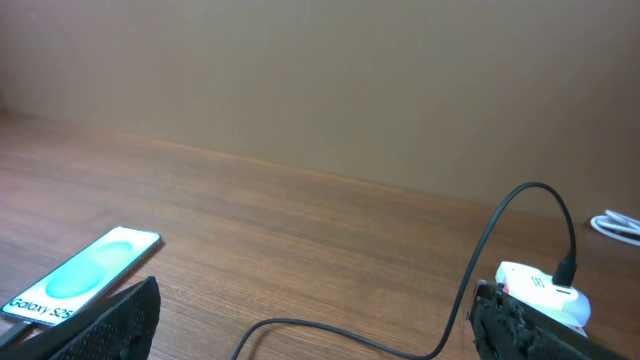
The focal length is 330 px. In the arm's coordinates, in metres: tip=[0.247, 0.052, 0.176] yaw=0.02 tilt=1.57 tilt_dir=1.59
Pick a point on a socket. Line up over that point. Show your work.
Socket: at (545, 291)
Going straight down, the gripper lands: below the picture
Gap right in the picture: about 0.230 m
Gap up in the picture: about 0.162 m
Picture right, in the arm's axes = (cos(yaw), sin(yaw)) = (cos(0.02), sin(0.02)) = (1.000, 0.020)
Picture up, in the arm's axes = (-sin(yaw), cos(yaw)) = (-0.020, 1.000)
Move = gap right * picture right + gap up * picture up = 0.230 * (1.000, 0.020) + 0.162 * (-0.020, 1.000) = (0.227, 0.167) m
Target = tip + move = (0.247, 0.052) + (0.227, 0.167) = (0.474, 0.219) m
Length of the move = sqrt(0.227^2 + 0.167^2) = 0.282 m
Lined up already (within 0.02 m)? 0.282 >= 0.02, so no
